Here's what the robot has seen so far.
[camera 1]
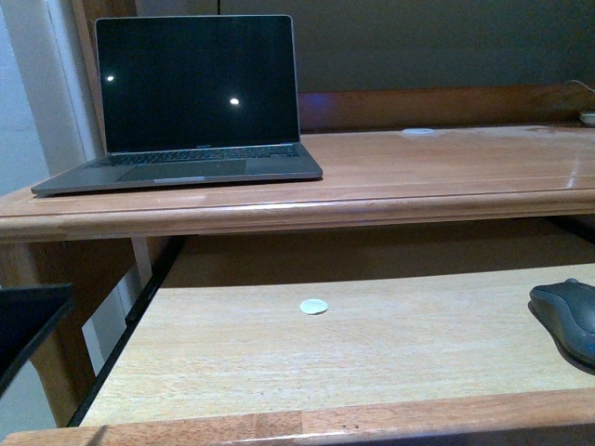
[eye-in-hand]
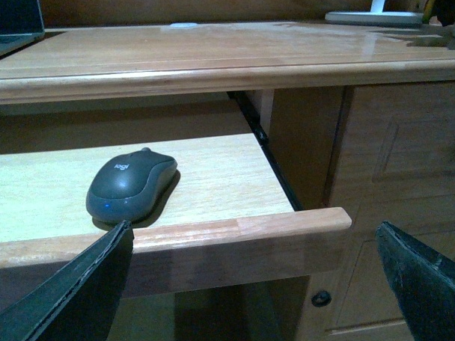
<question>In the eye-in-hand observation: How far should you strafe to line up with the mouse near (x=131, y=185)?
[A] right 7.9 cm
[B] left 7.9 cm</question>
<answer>B</answer>
